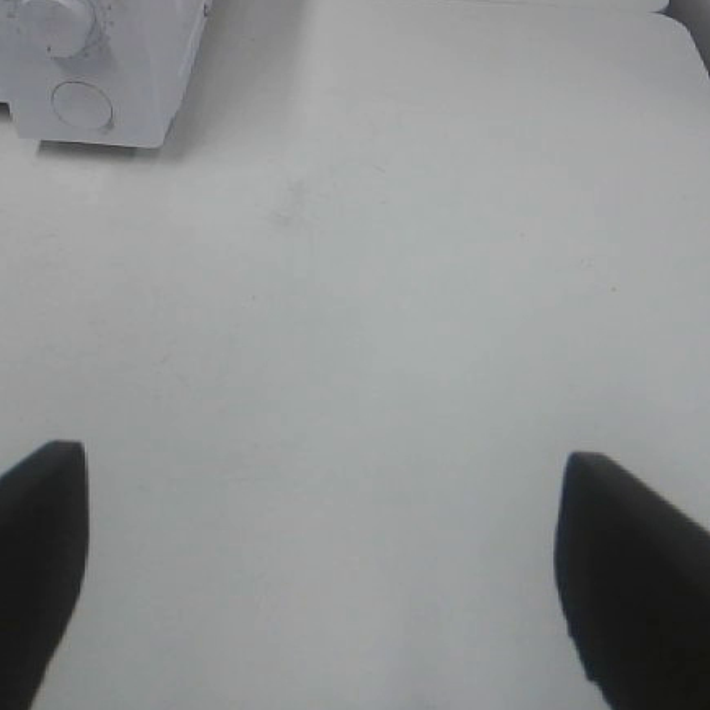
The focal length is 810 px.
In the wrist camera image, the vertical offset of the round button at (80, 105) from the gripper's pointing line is 0.1 centimeters up.
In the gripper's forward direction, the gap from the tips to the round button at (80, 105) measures 40.5 centimeters.
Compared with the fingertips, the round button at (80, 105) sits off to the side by 14.5 centimeters left.
